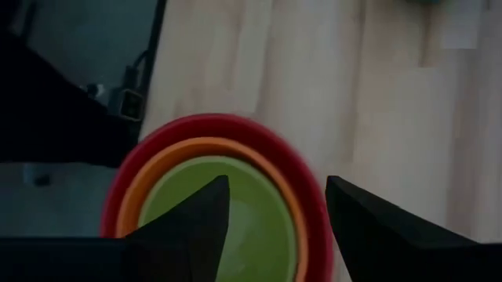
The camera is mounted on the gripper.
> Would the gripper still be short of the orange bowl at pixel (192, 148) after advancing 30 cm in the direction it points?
No.
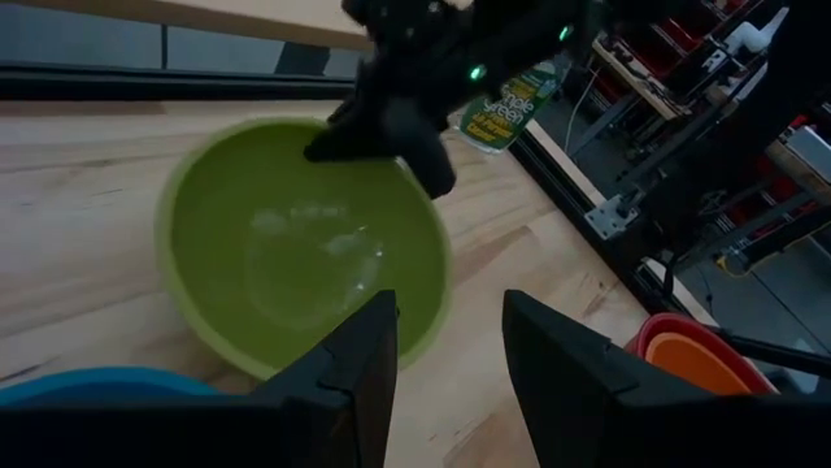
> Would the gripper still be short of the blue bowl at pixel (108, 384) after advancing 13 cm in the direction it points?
No.
